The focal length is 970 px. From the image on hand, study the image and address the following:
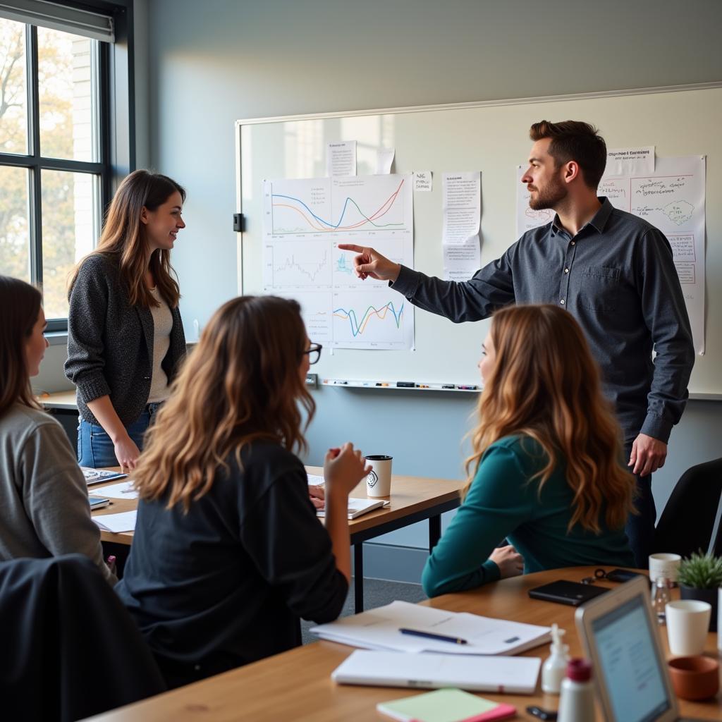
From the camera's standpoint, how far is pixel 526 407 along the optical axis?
73.1 inches

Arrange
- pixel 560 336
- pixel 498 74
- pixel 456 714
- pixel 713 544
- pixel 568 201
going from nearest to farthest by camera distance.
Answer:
pixel 456 714 < pixel 560 336 < pixel 713 544 < pixel 568 201 < pixel 498 74

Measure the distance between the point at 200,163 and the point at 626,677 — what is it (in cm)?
406

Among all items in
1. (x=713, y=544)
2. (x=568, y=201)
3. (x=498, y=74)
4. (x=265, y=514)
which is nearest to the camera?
(x=265, y=514)

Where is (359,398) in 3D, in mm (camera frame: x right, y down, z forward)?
(-8, 169, 4418)

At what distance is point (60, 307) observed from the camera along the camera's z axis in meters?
4.84

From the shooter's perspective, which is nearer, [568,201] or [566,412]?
[566,412]

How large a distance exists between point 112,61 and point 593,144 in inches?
110

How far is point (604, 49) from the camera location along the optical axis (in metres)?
3.83

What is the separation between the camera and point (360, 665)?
137cm

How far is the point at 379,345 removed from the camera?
14.2 feet

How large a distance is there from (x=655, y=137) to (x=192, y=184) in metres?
2.25

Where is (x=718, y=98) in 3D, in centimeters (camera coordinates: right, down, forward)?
(133, -98, 360)

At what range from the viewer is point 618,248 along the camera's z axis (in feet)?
9.58

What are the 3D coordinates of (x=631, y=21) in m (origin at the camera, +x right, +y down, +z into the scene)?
(1.05, -1.32, 3.77)

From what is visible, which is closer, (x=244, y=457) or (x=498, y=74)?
(x=244, y=457)

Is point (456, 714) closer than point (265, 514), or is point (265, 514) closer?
point (456, 714)

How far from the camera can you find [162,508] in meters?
1.65

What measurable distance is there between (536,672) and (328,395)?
10.5ft

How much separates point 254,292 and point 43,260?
3.60 feet

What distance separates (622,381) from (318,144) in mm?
2085

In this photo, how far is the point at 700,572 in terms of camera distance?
5.12ft

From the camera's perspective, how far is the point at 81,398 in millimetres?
3012
